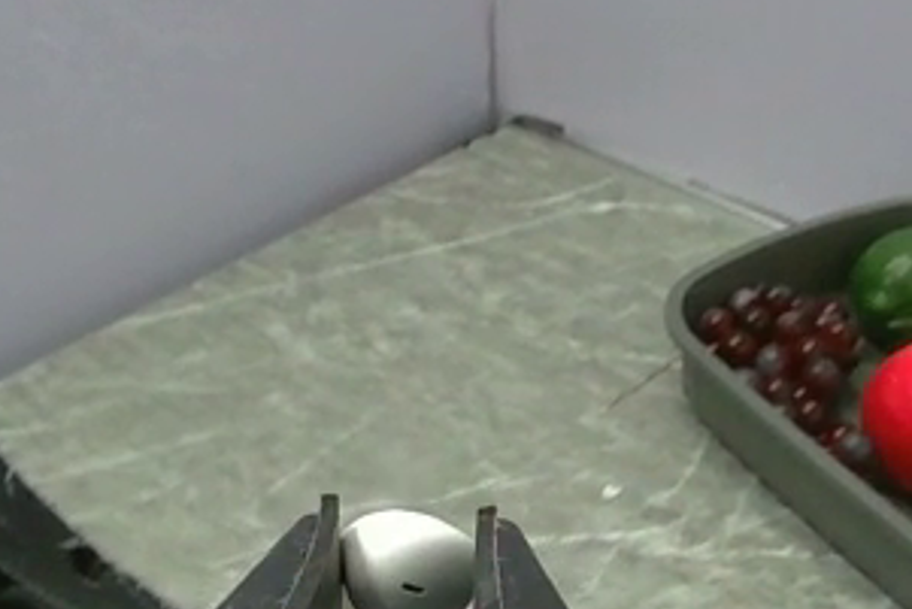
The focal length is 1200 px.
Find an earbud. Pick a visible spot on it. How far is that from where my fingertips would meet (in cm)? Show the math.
Where the fingertips would meet: pixel (406, 547), depth ~ 14.9 cm
Earbud: pixel (431, 589), depth ~ 11.6 cm
Forward = object depth - fingertip depth = 11.6 - 14.9 = -3.3 cm
Right of the fingertips ~ 0.4 cm
Down from the fingertips ~ 0.0 cm
Straight-line distance = sqrt(forward**2 + right**2 + down**2) = sqrt((-3.3)**2 + 0.4**2 + 0.0**2) = 3.3 cm
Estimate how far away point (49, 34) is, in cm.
68.7
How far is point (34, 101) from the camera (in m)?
0.70
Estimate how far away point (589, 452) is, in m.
0.66
